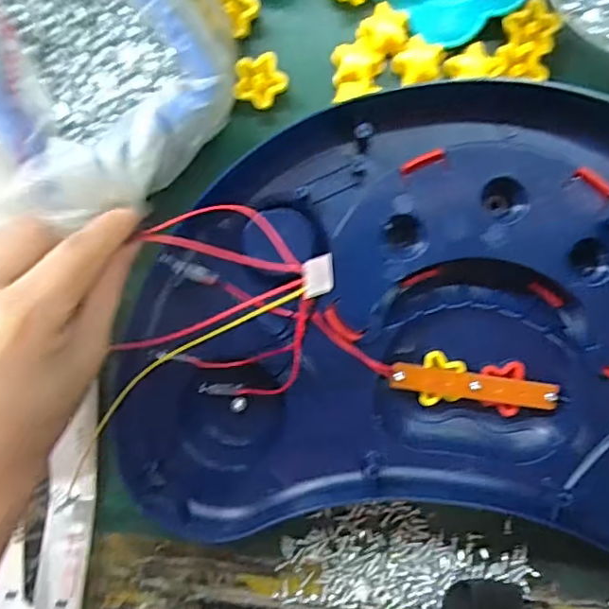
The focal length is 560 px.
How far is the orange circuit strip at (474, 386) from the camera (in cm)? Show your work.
Endpoints: (389, 376), (557, 400)
Real span ≈ 8.4 cm
Span in the image = √((557 − 389)² + (400 − 376)²) = 170 px
Depth = focal length × real span / span in the image = 560 × 8.4 / 170 = 27.7 cm
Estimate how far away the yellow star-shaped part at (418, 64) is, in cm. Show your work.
Endpoints: (390, 61), (443, 60)
Real span ≈ 2.7 cm
Span in the image = √((443 − 390)² + (61 − 60)²) = 53 px
Depth = focal length × real span / span in the image = 560 × 2.7 / 53 = 28.5 cm
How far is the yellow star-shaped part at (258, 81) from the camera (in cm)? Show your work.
Endpoints: (262, 53), (262, 110)
Real span ≈ 3.0 cm
Span in the image = 110 − 53 = 57 px
Depth = focal length × real span / span in the image = 560 × 3.0 / 57 = 29.5 cm
